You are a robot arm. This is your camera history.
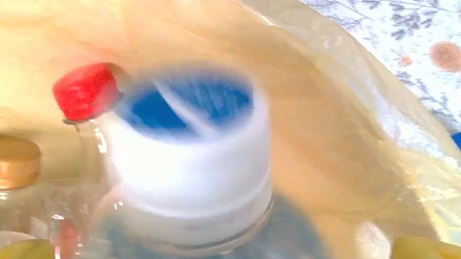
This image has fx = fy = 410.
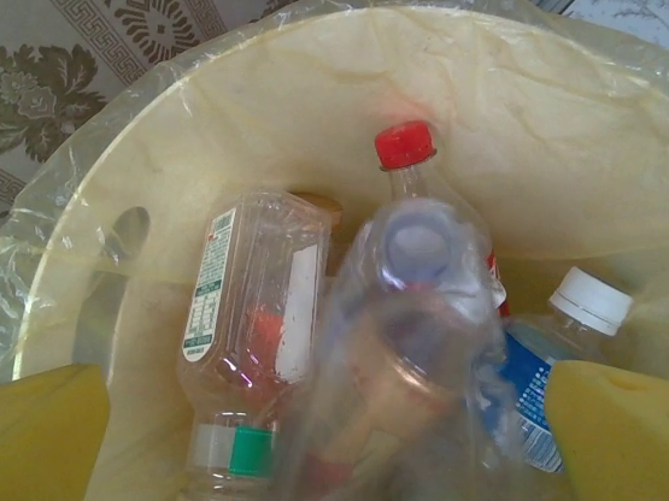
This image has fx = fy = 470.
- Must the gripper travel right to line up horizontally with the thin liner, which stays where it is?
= No.
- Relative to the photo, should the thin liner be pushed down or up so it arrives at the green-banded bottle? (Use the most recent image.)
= down
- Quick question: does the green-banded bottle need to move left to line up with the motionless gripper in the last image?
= No.
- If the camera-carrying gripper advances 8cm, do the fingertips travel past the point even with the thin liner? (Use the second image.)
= No.
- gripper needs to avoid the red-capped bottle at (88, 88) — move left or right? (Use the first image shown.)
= right
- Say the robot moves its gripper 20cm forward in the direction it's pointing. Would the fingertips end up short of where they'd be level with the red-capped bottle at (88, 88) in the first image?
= No.
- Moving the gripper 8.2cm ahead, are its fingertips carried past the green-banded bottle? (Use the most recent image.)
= No.
